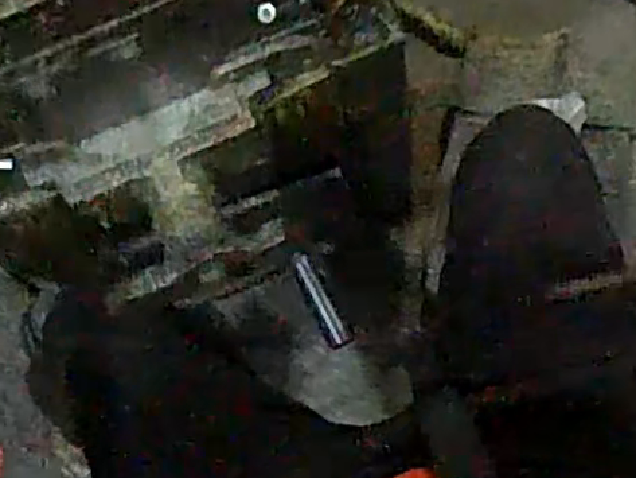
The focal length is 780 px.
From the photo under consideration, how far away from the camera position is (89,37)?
0.459 metres

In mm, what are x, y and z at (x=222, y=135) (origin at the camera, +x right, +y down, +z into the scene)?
(-69, -74, 577)

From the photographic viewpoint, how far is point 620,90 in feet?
3.974

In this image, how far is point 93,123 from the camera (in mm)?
586

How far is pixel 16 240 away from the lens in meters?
0.685

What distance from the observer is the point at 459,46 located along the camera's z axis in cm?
124.2

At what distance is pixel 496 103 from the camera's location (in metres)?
1.081

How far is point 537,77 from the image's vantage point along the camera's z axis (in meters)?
1.107

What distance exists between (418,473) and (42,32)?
34.6cm

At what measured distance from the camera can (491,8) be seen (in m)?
1.415

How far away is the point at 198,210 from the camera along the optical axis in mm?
580

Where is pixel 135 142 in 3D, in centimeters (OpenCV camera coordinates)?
(-13.2, -6.9, 57.5)

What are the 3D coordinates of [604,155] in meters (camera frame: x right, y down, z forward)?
(0.389, -0.111, 1.070)
